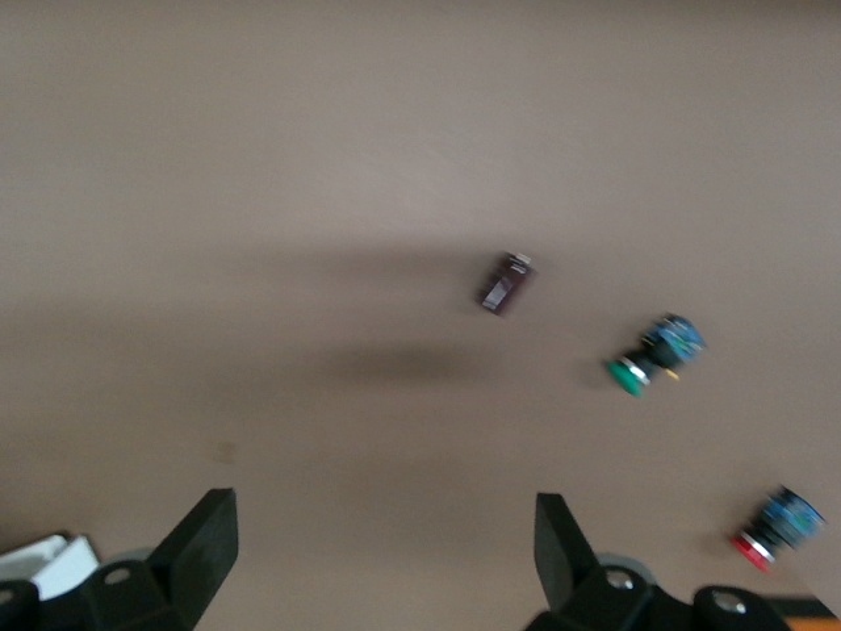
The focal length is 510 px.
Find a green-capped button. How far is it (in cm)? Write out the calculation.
Position in the image: (651, 356)
Endpoints: (620, 387), (694, 327)
Size in the image = sqrt((694 - 620)^2 + (387 - 327)^2) = 95 px
Actual size ≈ 8.2 cm
Depth = focal length * actual size / size in the image = 510 * 8.2 / 95 = 44.0 cm
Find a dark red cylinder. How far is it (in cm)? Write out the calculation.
Position in the image: (506, 281)
Endpoints: (486, 310), (522, 255)
Size in the image = sqrt((522 - 486)^2 + (310 - 255)^2) = 66 px
Actual size ≈ 5.7 cm
Depth = focal length * actual size / size in the image = 510 * 5.7 / 66 = 44.0 cm
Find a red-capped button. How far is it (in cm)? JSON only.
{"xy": [775, 527], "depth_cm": 48.6}
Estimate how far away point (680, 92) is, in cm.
43.2
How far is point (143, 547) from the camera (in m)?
0.519
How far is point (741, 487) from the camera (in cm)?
50.5
